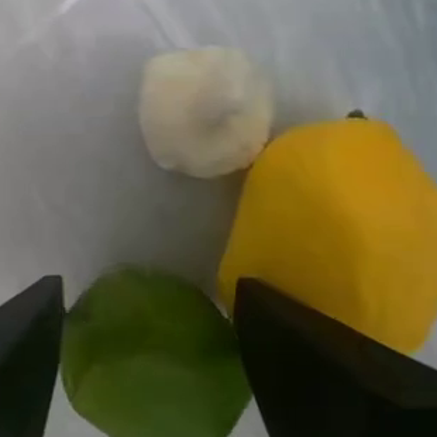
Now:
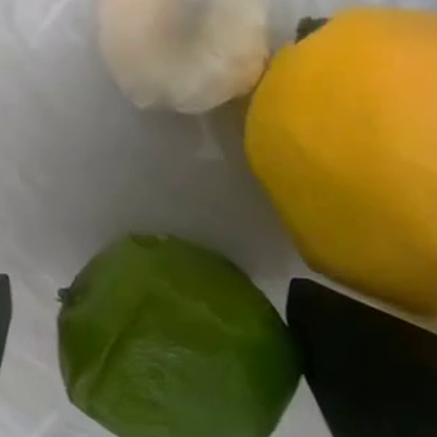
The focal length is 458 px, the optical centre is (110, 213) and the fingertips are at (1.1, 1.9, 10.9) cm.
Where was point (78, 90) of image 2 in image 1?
[108, 144]
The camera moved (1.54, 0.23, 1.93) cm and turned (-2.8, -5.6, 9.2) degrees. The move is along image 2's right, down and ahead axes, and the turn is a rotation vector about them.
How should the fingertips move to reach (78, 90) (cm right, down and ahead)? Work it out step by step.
Same point in image 1: (108, 144)
Lens distortion: small
Corrected for the turn = (108, 144) rotated by (2.8, 5.6, -9.2) degrees = (140, 118)
Shift in x = 140 − 78 = 62 px
Pixels from centre = 140 − 110 = 30 px
Depth = (focal length × move right − pixels from centre × move ahead) ÷ shift = (458 × 1.54 − 30 × 1.93) ÷ 62 = (705.32 − 57.9) ÷ 62 = 647.42 ÷ 62 = 10.4 cm
Right of the camera = (x − centre x) × depth ÷ focal length = (78 − 110) × 10.4 ÷ 458 = -0.7 cm
Down from the camera = (y − centre y) × depth ÷ focal length = (90 − 213) × 10.4 ÷ 458 = -2.8 cm
Offset = (right, down, depth) − fingertips = (-0.7, -2.8, 10.4) − (1.1, 1.9, 10.9) = (-1.8, -4.7, -0.5) cm
Is that point where the fingertips would close? no
